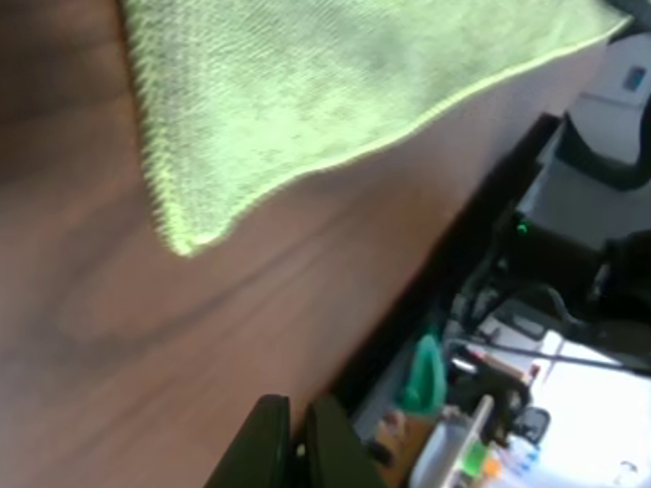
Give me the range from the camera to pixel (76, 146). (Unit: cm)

10.3

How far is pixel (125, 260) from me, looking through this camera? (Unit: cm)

12.8

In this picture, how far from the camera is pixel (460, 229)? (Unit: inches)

18.1

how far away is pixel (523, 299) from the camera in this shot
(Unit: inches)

17.2

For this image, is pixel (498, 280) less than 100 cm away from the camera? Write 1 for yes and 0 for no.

1

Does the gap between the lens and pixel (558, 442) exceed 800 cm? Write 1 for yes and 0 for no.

0

